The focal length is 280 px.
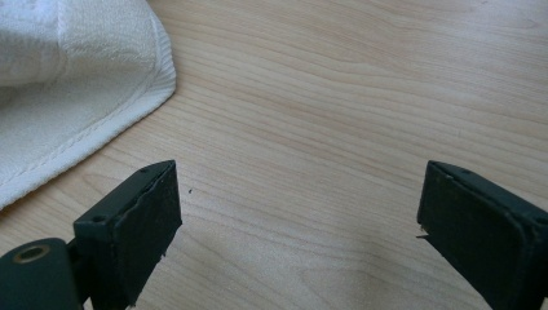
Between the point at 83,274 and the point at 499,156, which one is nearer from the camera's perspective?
the point at 83,274

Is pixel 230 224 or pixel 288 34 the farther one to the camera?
pixel 288 34

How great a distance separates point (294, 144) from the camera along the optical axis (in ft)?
0.457

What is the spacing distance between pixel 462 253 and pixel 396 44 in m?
0.150

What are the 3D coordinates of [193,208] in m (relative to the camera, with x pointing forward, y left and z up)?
(0.121, 0.035, -0.023)

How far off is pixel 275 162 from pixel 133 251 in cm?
7.9

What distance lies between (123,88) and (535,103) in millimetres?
229

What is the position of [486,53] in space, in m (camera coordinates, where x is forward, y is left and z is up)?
(0.178, -0.136, 0.065)

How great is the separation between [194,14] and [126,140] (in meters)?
0.108

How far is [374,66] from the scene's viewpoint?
170mm

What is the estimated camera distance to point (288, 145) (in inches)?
5.48

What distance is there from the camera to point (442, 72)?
0.168m

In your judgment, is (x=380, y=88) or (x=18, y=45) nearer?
(x=18, y=45)

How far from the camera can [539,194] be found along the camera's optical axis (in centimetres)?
12.7

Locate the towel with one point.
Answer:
(78, 78)

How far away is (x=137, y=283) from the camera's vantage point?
67 millimetres

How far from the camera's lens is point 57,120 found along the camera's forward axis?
5.70 inches

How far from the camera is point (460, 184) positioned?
0.232ft
